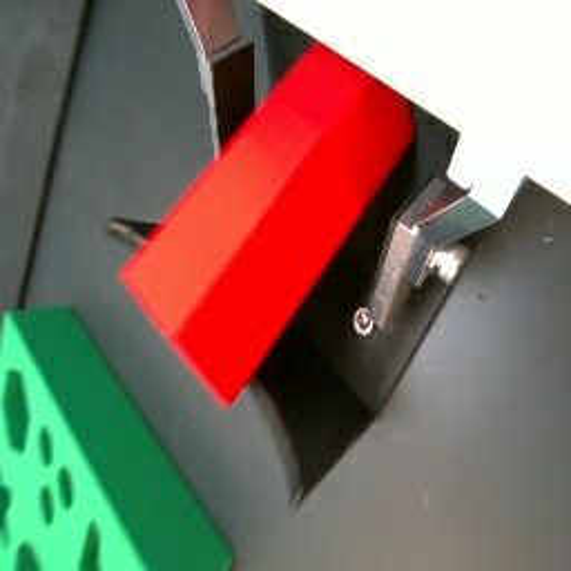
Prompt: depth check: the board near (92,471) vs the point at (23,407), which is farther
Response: The point at (23,407) lies farther out.

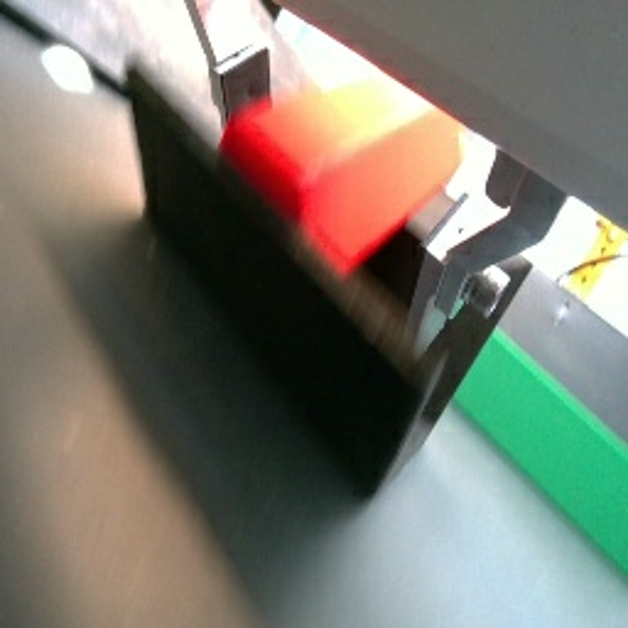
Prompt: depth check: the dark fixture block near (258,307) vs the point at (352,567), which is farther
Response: The dark fixture block near (258,307) lies farther out.

